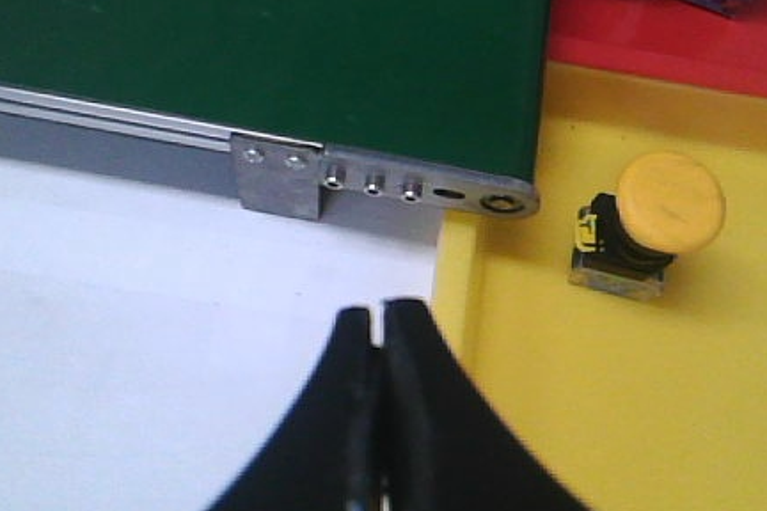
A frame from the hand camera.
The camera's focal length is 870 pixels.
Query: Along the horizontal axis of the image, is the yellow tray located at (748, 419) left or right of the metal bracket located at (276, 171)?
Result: Right.
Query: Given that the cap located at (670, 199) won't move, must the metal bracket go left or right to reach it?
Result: Right.
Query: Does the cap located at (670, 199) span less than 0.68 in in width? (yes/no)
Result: No.
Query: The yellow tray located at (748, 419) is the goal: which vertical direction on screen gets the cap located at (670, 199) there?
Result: Down.
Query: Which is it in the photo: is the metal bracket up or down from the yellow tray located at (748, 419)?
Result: Up.
